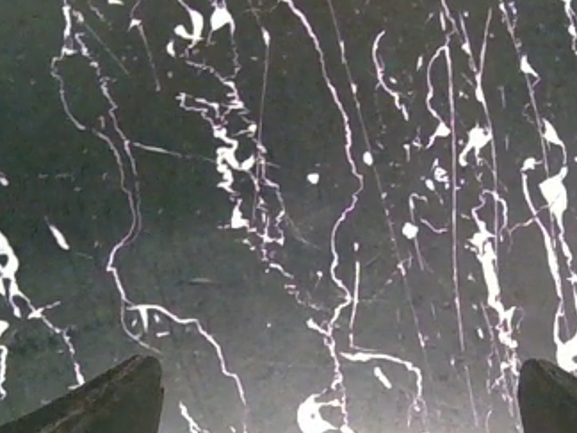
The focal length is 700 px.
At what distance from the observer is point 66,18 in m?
0.276

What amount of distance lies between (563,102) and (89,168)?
0.222 m

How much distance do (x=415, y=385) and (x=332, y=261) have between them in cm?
6.6

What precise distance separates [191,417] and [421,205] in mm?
133

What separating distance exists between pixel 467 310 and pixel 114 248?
15.4 cm

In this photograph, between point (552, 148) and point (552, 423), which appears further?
point (552, 148)

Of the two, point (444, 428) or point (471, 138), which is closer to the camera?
point (444, 428)

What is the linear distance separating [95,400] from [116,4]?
20.4 centimetres

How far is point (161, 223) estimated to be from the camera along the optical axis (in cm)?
27.5

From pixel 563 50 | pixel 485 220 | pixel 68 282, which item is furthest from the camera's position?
pixel 563 50

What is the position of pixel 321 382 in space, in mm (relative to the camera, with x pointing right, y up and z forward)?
(14, -69, 284)

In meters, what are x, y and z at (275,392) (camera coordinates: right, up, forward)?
(-0.005, -0.071, 0.278)

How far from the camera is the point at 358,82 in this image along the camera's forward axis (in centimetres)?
30.7

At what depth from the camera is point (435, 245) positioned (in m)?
0.307

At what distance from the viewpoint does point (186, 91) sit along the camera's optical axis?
285 millimetres

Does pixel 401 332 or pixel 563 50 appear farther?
pixel 563 50

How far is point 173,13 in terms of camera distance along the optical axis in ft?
0.945

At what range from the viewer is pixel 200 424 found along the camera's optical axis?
0.879ft

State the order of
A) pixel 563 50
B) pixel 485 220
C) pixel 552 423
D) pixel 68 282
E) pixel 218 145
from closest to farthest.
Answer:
1. pixel 552 423
2. pixel 68 282
3. pixel 218 145
4. pixel 485 220
5. pixel 563 50

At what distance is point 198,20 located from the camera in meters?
0.291

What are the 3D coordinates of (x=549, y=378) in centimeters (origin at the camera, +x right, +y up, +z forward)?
(4.8, -3.0, 12.3)

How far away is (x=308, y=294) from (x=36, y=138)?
119 mm

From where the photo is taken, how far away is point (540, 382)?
130 mm
